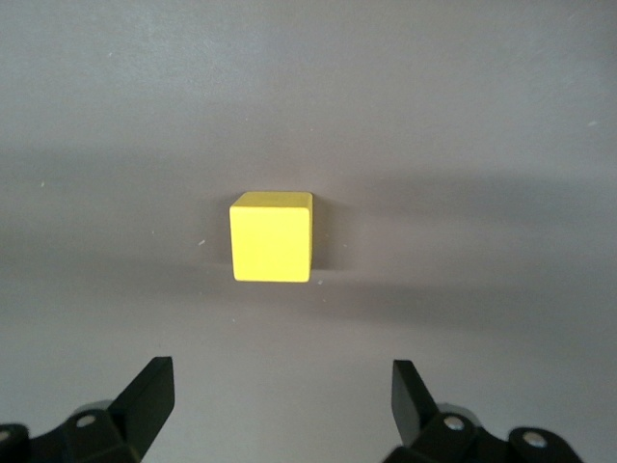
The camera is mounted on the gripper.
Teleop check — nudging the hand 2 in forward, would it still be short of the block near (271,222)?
yes
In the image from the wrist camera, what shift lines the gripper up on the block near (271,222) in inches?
left by 0.5 in and up by 2.3 in
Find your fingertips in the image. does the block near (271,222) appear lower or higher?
higher
